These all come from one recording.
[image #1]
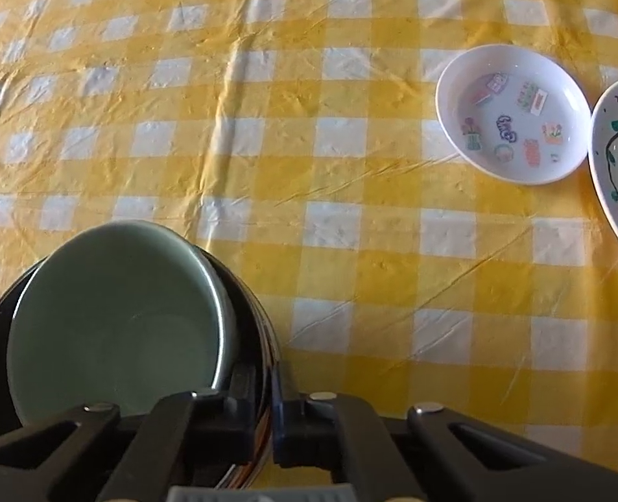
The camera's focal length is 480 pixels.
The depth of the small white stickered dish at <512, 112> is 26.7 centimetres.
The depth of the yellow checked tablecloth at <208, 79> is 31.7 centimetres.
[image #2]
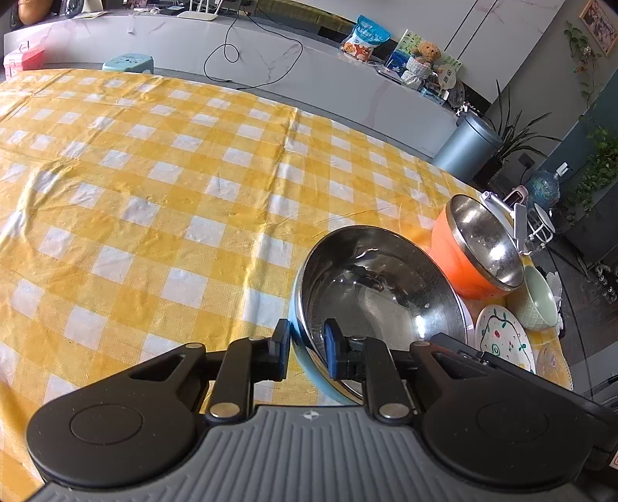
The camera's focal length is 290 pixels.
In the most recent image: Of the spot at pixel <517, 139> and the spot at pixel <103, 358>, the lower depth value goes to the spot at pixel <103, 358>.
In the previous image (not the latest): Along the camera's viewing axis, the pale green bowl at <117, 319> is 17.8 centimetres out.
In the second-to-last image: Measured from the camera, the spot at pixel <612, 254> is 23.6 centimetres away.
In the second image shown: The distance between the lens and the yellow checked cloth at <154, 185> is 23.9 centimetres.
